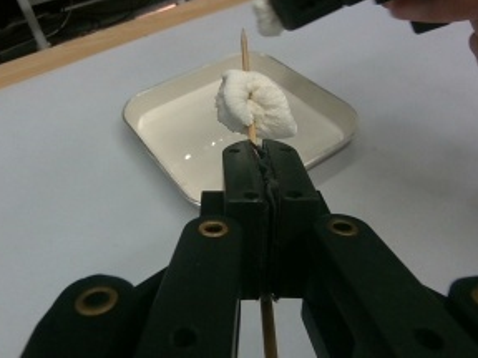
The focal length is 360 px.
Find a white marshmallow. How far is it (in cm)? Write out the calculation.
Location: (253, 103)
Edge pixels: (256, 72), (256, 138)
Apparent span = 138 − 72 = 66 px
True span ≈ 1.9 cm
Depth = focal length × true span ÷ apparent span = 360 × 1.9 ÷ 66 = 10.4 cm
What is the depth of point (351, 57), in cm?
36.7
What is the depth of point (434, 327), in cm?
4.7
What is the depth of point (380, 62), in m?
0.357
